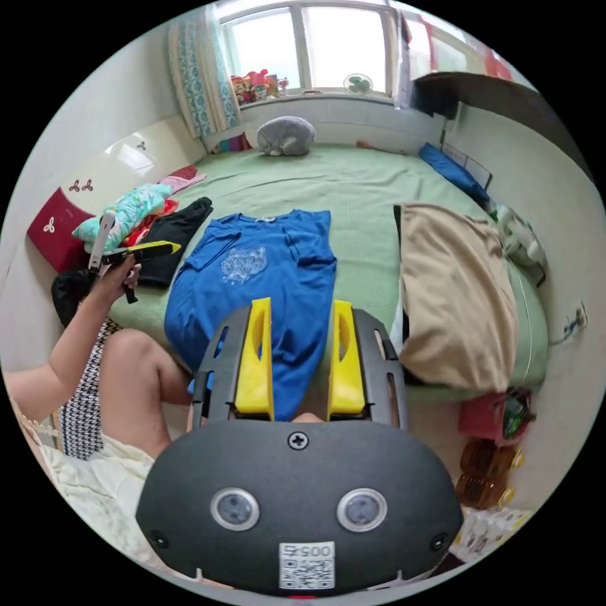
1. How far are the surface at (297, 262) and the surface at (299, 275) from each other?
Approx. 3.4 centimeters
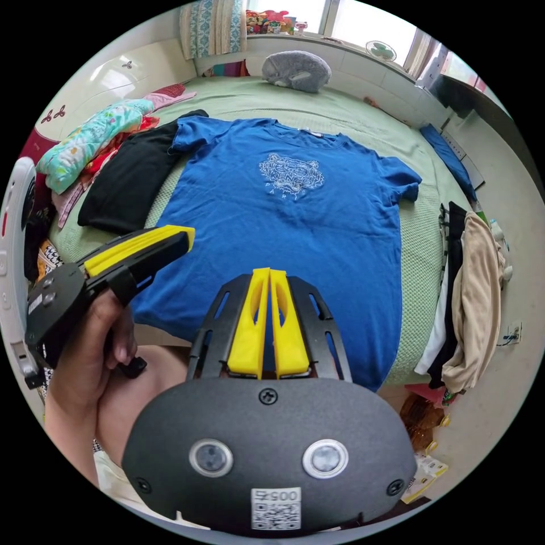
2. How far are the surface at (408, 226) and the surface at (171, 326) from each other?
Approx. 43.5 centimeters
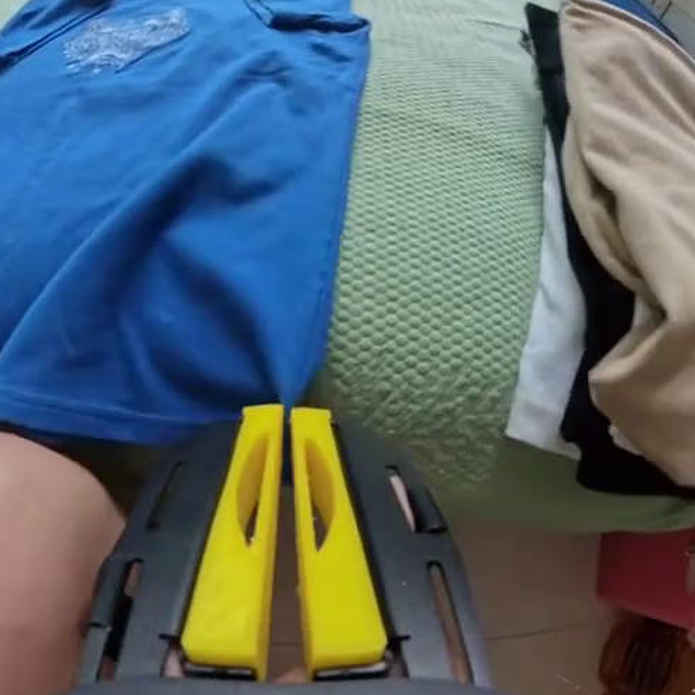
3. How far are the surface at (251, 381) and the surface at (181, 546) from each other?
Approx. 8.6 centimeters
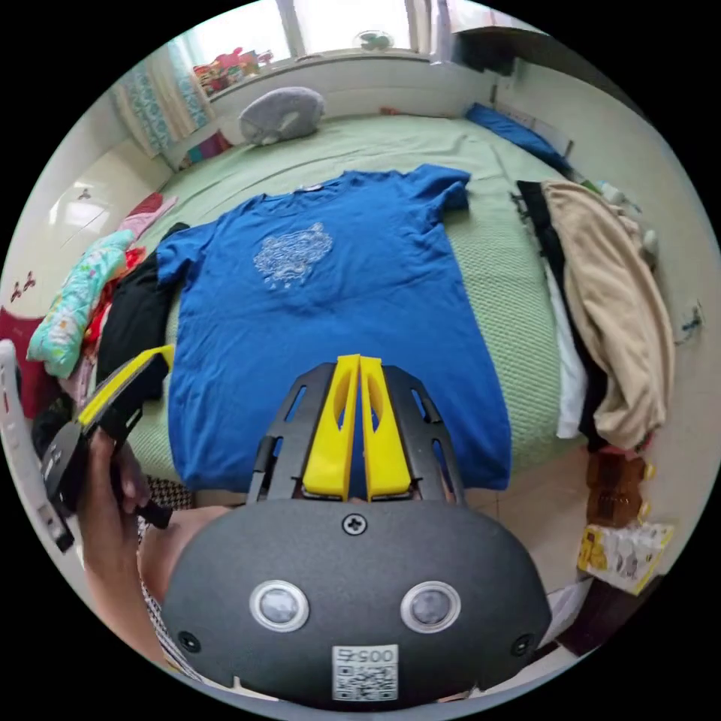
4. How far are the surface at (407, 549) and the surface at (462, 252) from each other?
Approx. 28.4 centimeters
